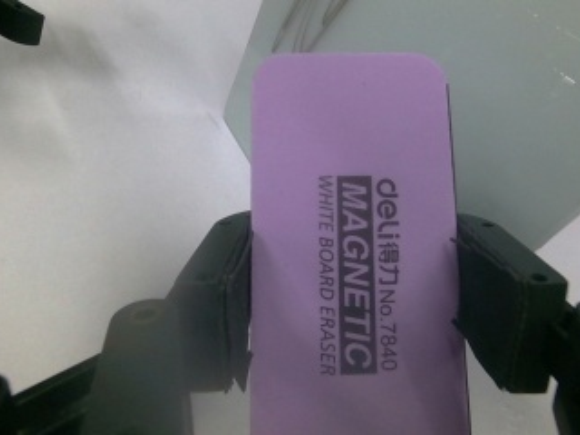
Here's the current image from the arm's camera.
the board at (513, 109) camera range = 133 mm
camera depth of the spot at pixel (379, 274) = 80 mm
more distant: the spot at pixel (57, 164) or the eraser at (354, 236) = the spot at pixel (57, 164)
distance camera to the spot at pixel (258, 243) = 84 mm
